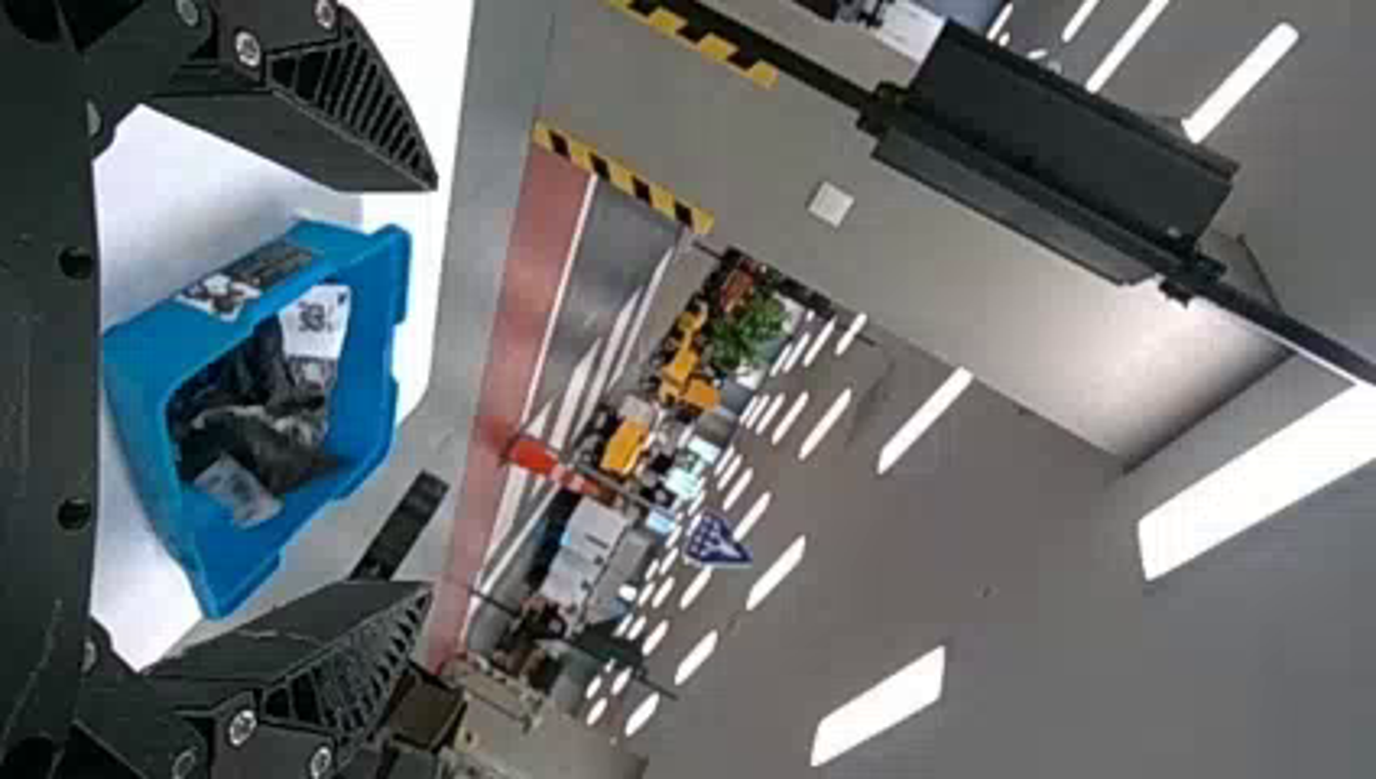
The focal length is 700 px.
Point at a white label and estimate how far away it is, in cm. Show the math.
Position in the image: (313, 316)
Endpoints: (280, 322), (345, 322)
Apparent size = 345 - 280 = 65 px
True size ~ 4.9 cm
Distance = focal length * true size / apparent size = 700 * 4.9 / 65 = 52.8 cm
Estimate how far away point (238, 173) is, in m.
0.469
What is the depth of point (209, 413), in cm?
49.3
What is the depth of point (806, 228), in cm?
259.3
